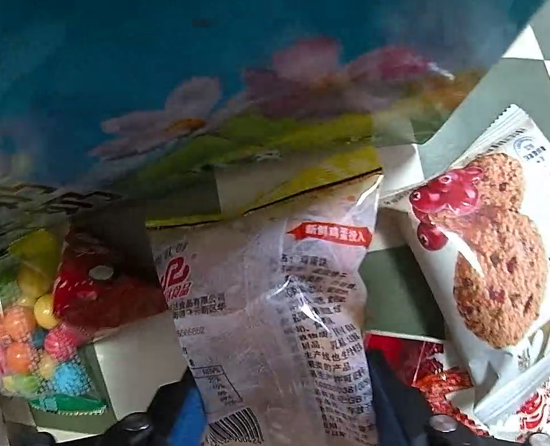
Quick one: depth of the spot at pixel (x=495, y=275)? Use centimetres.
About 9.4 centimetres from the camera.
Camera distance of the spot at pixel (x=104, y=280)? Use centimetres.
It's about 12.7 centimetres away.
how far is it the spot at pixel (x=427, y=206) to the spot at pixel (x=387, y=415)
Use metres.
Approximately 0.065 metres.
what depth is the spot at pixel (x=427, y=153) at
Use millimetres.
121 millimetres.
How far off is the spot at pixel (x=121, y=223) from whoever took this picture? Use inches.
5.6 inches or so.
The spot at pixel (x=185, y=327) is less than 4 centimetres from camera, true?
no
